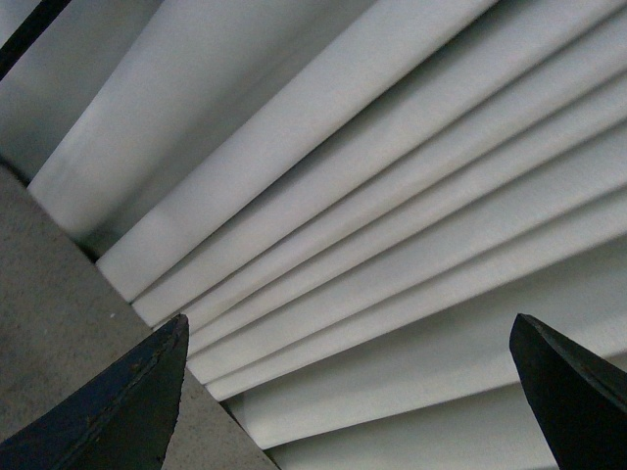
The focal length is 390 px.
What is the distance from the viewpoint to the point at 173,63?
278mm

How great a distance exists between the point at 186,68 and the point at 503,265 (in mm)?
261

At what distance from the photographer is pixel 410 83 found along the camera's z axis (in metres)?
0.231

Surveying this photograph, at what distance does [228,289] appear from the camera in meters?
0.353

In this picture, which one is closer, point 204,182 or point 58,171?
point 204,182

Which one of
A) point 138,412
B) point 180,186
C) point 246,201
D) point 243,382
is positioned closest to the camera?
point 138,412

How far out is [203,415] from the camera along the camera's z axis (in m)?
0.424

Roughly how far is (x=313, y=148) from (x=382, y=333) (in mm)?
159

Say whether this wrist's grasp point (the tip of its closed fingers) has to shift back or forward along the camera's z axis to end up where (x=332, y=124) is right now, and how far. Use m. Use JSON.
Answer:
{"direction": "forward", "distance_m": 0.152}

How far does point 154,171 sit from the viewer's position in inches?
14.20

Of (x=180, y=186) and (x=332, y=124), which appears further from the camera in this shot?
(x=180, y=186)

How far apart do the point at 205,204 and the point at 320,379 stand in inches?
8.73

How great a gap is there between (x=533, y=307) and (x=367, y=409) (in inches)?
6.88

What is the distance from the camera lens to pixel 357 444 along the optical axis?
42.6 centimetres

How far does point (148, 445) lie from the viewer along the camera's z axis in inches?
3.08

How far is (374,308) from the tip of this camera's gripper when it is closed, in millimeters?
217

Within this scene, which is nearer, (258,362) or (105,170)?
(105,170)

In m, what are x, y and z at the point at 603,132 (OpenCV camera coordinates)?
(0.163, -0.061, 0.218)

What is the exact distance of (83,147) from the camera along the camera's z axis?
0.343 m

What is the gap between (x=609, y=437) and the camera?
71 mm

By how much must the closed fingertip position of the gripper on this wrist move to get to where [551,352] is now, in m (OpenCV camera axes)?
(0.045, 0.002, -0.015)

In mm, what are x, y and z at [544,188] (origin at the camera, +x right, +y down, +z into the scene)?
(139, -31, 234)

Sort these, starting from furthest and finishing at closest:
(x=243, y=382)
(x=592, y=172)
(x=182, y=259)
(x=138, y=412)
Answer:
1. (x=243, y=382)
2. (x=182, y=259)
3. (x=592, y=172)
4. (x=138, y=412)

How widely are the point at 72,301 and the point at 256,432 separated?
0.817 feet

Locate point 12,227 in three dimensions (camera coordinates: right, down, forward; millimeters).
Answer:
(-287, -12, 367)

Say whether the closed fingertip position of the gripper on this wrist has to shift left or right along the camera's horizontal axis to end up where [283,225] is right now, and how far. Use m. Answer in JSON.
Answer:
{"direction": "left", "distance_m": 0.031}

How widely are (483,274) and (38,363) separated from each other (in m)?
0.366
